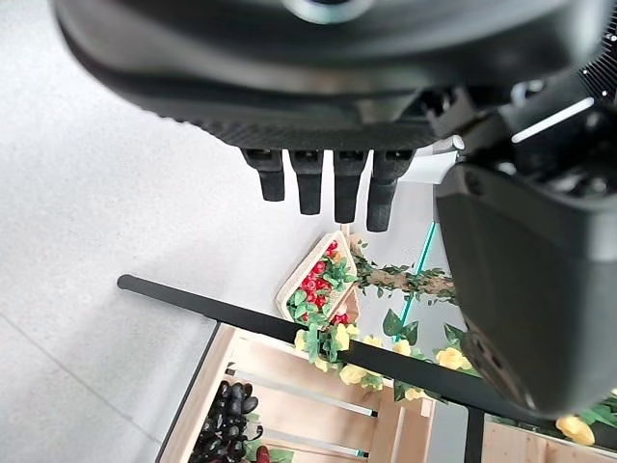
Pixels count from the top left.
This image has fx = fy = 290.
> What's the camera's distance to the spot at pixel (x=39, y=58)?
It's roughly 0.452 m from the lens.
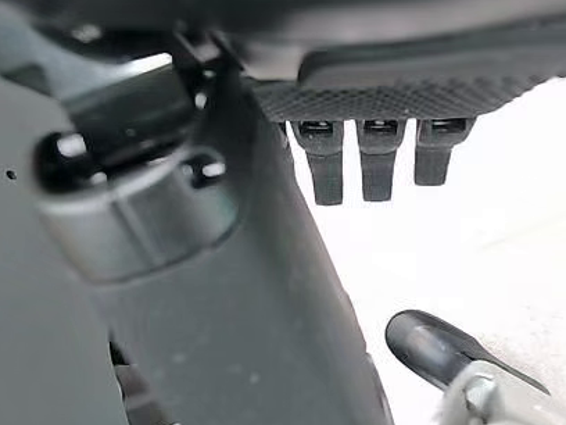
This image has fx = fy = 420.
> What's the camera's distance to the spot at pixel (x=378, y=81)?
It's roughly 0.068 m from the lens.
